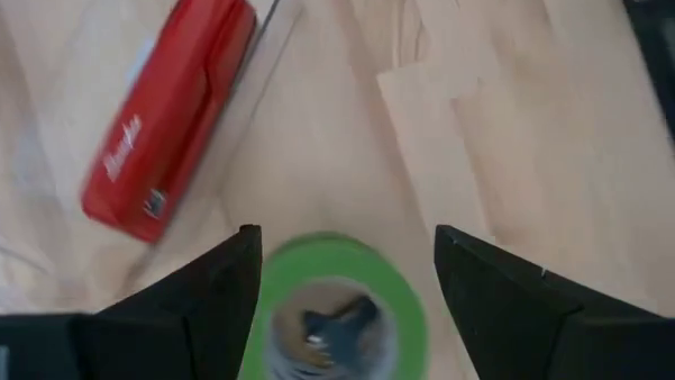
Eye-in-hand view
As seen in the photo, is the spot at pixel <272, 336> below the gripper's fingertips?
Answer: Yes.
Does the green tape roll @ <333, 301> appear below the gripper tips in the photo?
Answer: Yes.
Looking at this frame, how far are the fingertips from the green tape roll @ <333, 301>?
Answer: About 17.4 centimetres.
